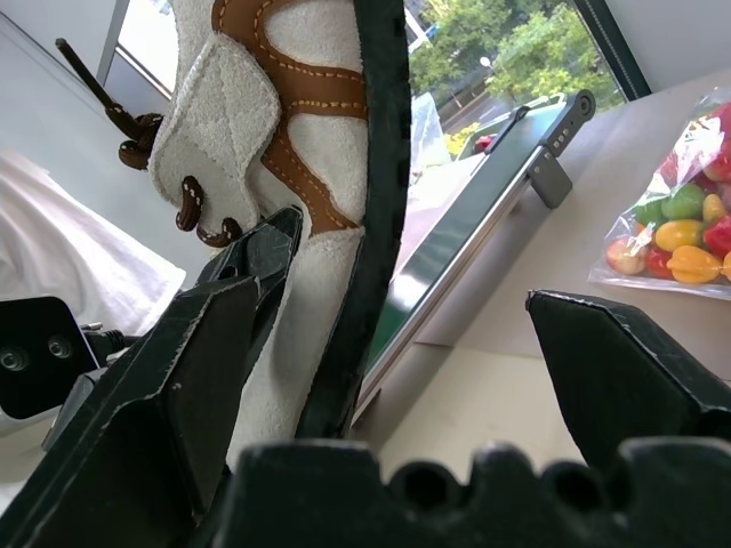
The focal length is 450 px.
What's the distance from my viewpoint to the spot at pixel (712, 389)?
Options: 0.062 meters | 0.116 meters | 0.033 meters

0.062 meters

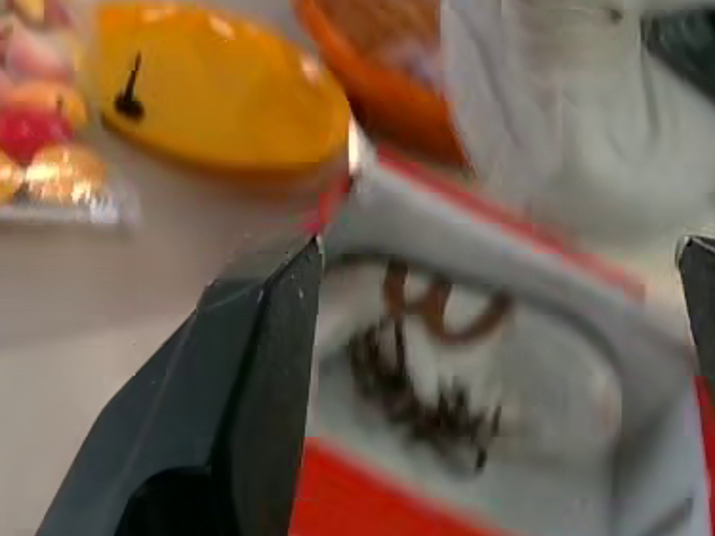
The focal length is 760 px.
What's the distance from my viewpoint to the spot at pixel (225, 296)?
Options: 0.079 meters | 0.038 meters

0.079 meters

